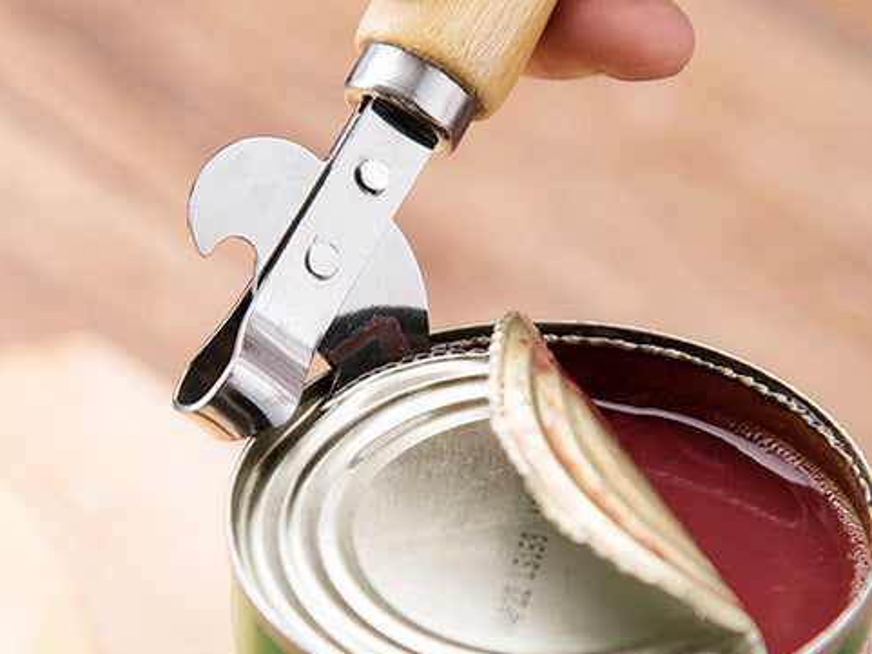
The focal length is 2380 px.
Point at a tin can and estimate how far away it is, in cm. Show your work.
Position in the image: (468, 633)
Endpoints: (234, 605), (871, 611)
Apparent span = sqrt((871 - 234)^2 + (611 - 605)^2) = 637 px
Actual span: about 7.4 cm
Distance from the camera = focal length * actual span / apparent span = 2380 * 7.4 / 637 = 27.6 cm
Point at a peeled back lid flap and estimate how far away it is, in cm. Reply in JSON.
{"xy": [602, 490], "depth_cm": 27.6}
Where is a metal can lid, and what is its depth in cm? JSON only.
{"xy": [454, 567], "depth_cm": 28.6}
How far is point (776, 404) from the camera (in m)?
0.306
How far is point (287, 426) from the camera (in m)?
0.306
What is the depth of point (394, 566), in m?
0.288
